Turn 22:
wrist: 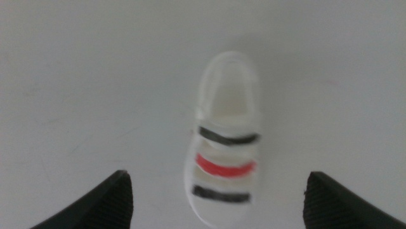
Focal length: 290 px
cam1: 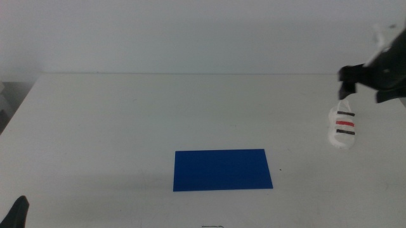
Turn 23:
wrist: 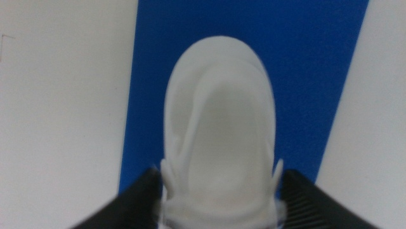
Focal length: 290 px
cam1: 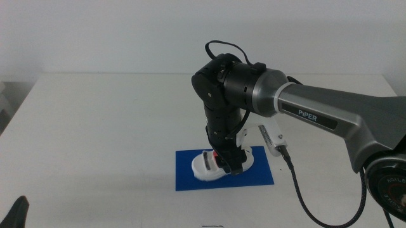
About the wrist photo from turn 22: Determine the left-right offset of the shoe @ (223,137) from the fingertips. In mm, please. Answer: Roughly 8 mm right for the shoe @ (223,137).
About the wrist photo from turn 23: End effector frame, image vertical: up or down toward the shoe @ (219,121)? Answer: The answer is up.
